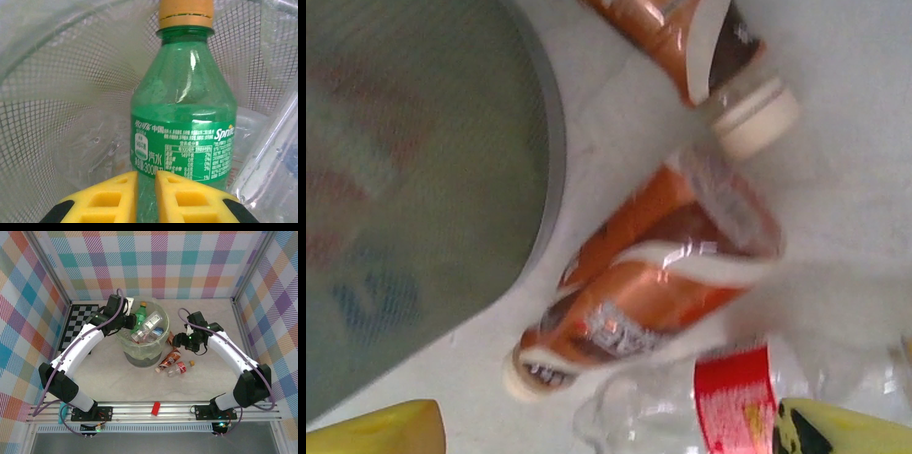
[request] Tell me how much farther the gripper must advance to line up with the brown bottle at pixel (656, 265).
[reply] Approximately 0.083 m
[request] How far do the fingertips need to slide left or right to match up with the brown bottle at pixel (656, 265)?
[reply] Right: 0.018 m
